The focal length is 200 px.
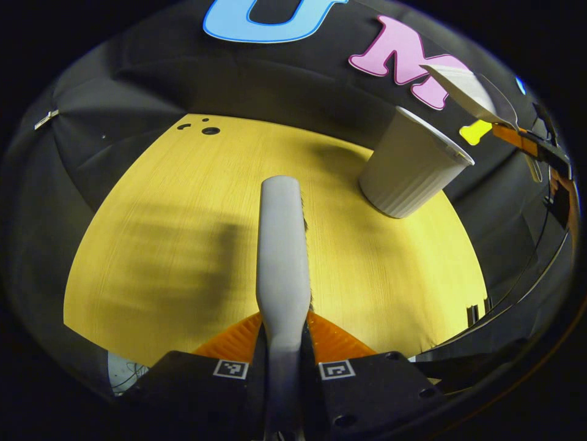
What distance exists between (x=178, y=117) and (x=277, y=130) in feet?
1.133

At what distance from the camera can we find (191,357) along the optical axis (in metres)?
0.061

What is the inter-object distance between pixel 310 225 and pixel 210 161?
259mm

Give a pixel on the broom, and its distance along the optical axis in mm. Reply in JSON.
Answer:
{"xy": [282, 245], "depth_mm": 125}

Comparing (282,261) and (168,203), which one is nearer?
(282,261)

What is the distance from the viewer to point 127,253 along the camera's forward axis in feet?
0.680

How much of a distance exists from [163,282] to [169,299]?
27 millimetres

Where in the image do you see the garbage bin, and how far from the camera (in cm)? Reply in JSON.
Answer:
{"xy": [411, 165], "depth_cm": 32.0}

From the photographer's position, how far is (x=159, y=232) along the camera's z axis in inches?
9.71

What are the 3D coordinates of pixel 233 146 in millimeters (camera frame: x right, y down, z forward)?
(-144, -206, 429)

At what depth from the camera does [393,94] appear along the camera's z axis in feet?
1.327

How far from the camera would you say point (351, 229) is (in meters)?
0.357

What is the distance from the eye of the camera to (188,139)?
1.344ft

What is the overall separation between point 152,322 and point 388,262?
0.397 metres

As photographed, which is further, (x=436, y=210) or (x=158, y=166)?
(x=436, y=210)

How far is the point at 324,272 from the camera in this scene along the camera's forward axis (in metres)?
0.285

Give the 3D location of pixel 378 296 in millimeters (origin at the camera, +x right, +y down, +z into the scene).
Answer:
(142, 141, 280)

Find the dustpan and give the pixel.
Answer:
[467,92]

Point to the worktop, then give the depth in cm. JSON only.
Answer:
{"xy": [170, 257], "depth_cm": 23.0}

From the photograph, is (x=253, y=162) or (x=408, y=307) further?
(x=253, y=162)

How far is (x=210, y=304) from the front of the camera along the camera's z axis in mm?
209
